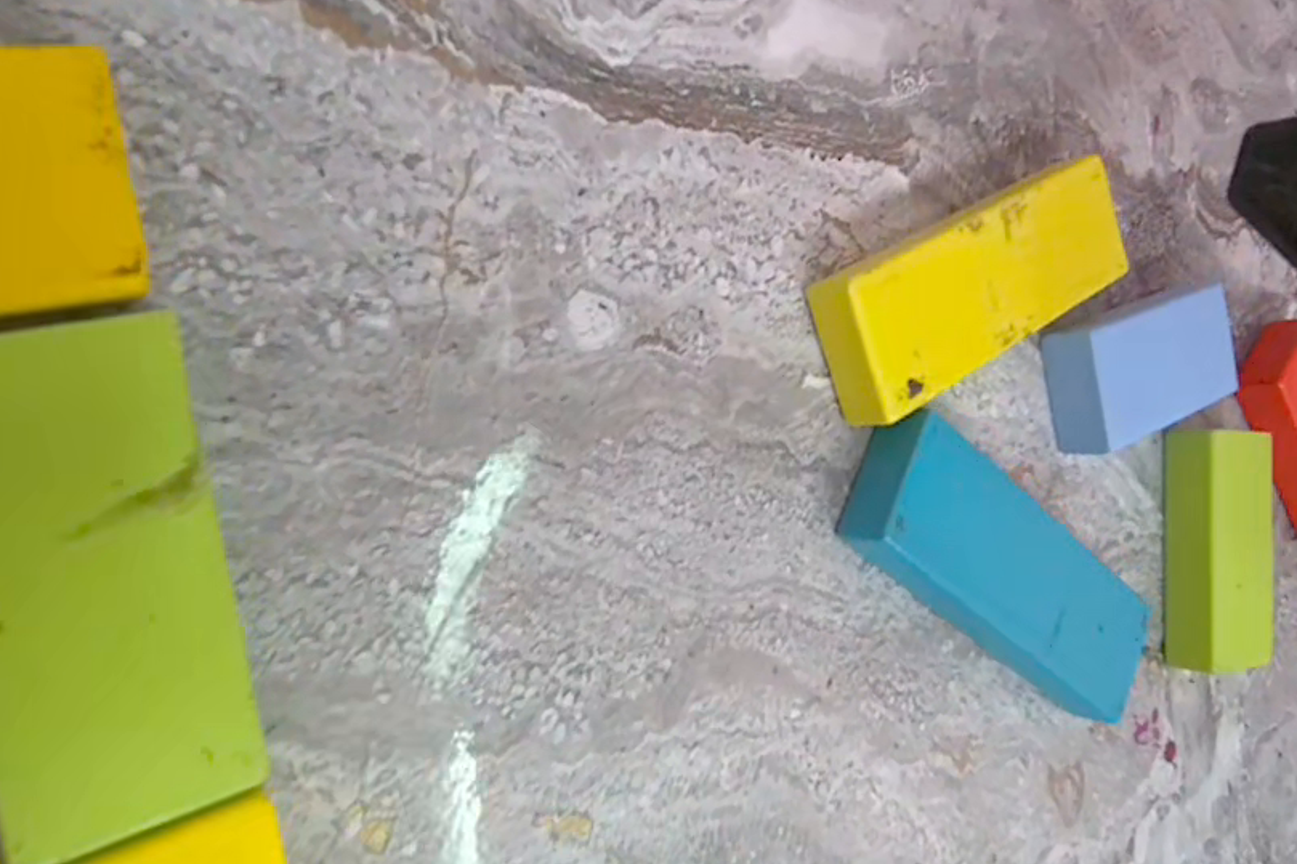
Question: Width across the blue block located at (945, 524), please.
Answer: approximately 32 millimetres

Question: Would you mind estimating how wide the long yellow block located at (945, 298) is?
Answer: approximately 29 millimetres

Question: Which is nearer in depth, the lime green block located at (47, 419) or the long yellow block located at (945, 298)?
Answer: the lime green block

